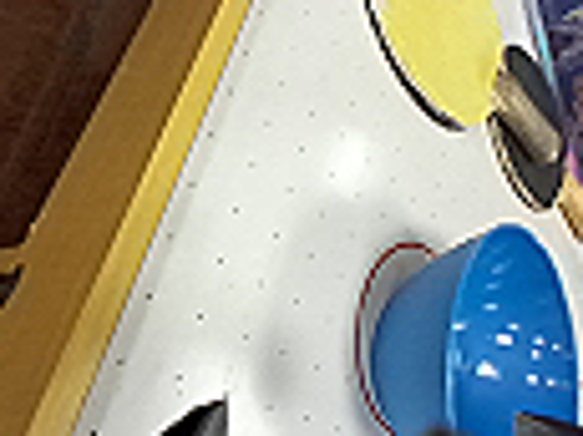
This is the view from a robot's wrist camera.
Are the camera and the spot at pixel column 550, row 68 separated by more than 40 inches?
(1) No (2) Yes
1
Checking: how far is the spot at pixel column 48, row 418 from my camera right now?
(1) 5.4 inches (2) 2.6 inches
1
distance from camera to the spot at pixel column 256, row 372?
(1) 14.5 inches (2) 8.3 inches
2
